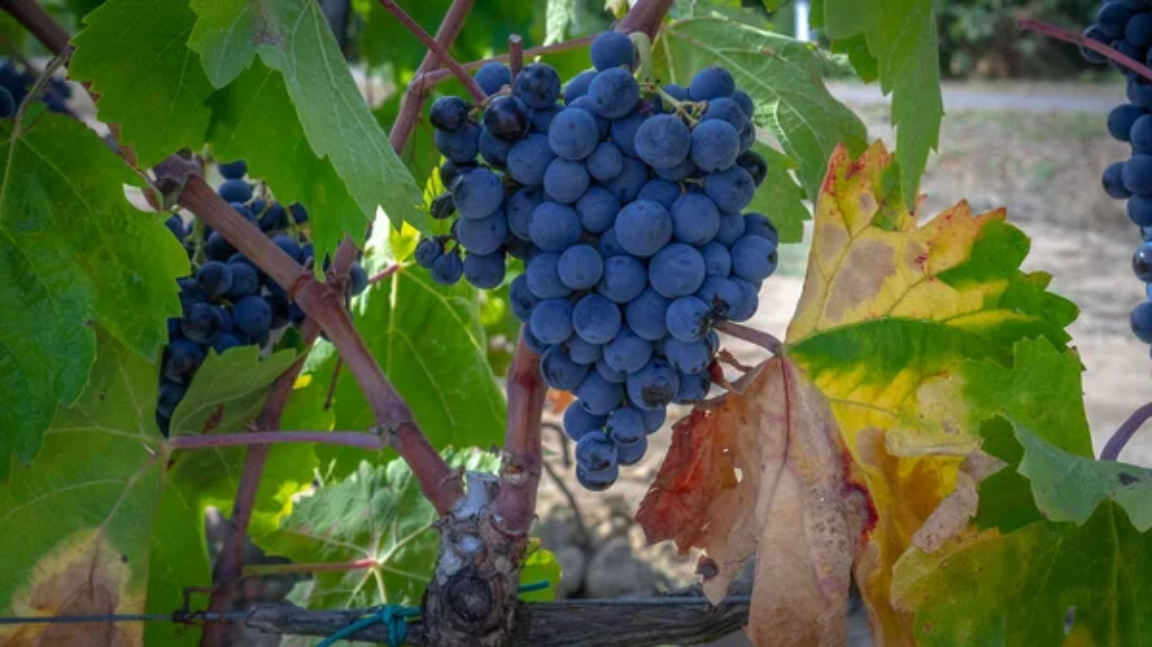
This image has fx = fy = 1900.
[INFO] the grape bunch at (605, 233) width (real) (millimetres): 107
[INFO] the grape bunch at (605, 233) distance from viewpoint (millimetres): 515
